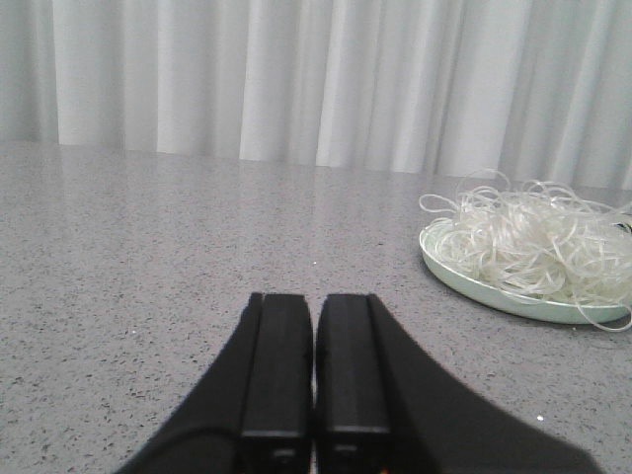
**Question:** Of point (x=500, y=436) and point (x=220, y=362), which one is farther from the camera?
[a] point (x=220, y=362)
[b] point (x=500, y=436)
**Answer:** [a] point (x=220, y=362)

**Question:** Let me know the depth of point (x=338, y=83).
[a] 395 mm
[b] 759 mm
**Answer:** [b] 759 mm

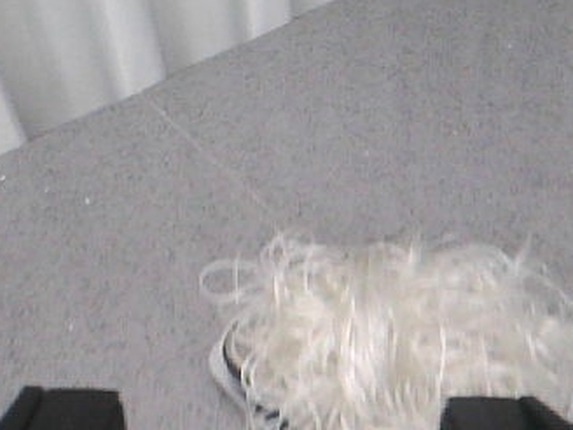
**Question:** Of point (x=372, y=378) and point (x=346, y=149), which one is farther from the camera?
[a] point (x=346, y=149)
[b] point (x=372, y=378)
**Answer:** [a] point (x=346, y=149)

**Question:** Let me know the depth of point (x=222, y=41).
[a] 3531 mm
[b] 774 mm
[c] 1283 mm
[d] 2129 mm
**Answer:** [b] 774 mm

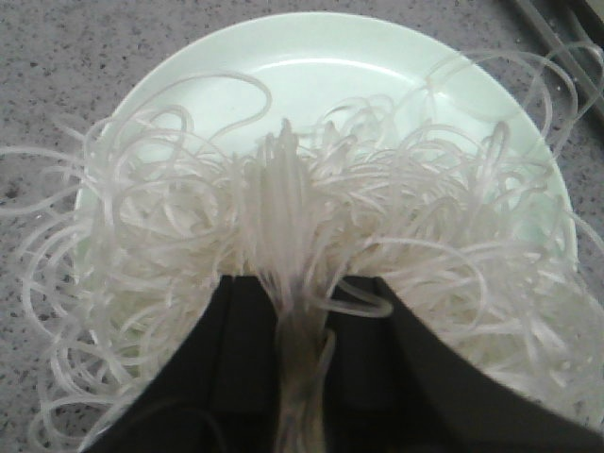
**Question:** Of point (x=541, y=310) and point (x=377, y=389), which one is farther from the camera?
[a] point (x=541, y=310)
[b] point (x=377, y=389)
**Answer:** [a] point (x=541, y=310)

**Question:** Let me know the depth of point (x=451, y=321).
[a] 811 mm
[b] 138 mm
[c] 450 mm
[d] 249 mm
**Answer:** [b] 138 mm

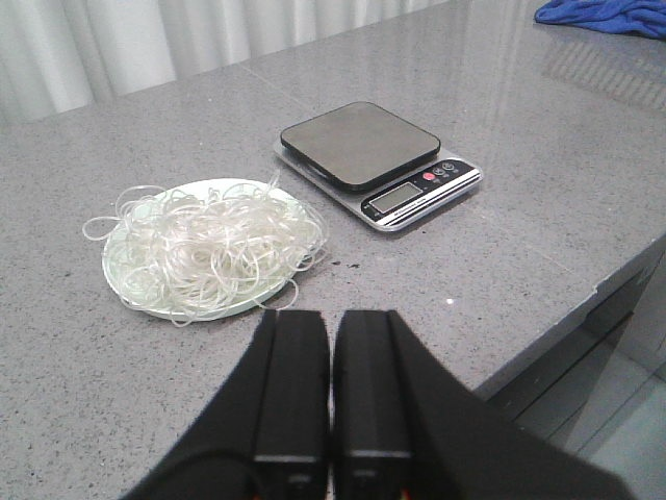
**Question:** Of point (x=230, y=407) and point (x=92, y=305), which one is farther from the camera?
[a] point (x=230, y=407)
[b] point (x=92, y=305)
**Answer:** [b] point (x=92, y=305)

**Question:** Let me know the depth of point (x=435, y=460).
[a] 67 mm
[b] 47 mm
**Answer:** [a] 67 mm

